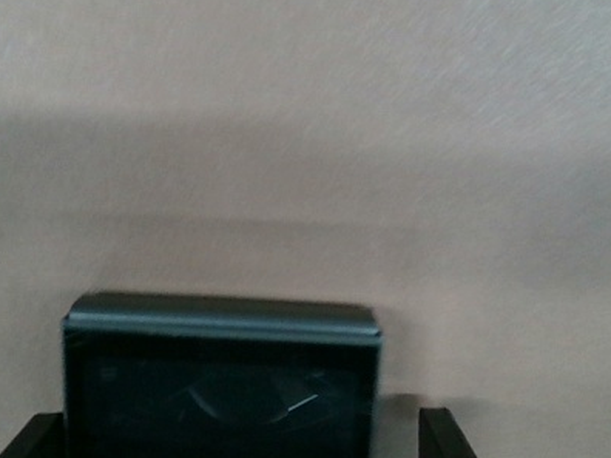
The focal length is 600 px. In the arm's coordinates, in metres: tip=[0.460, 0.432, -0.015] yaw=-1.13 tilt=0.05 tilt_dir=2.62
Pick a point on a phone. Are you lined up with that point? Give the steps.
Phone: at (221, 451)
Where the gripper would land: (243, 421)
Error right in the image ≈ -0.002 m
Error up in the image ≈ 0.008 m (as if seen from straight overhead; perspective puts the point's pixel below the landing spot)
Image right, in the arm's axes = (cos(yaw), sin(yaw)) = (cos(-1.13), sin(-1.13)) = (0.427, -0.904)
Image up, in the arm's axes = (-sin(yaw), cos(yaw)) = (0.904, 0.427)
Move = error right × image right + error up × image up = -0.002 × (0.427, -0.904) + 0.008 × (0.904, 0.427) = (0.006, 0.005) m
Target = tip + move = (0.460, 0.432) + (0.006, 0.005) = (0.466, 0.437) m
Length of the move = √(0.006² + 0.005²) = 0.008 m
Lined up (within 0.02 m)? 0.008 < 0.02, so yes
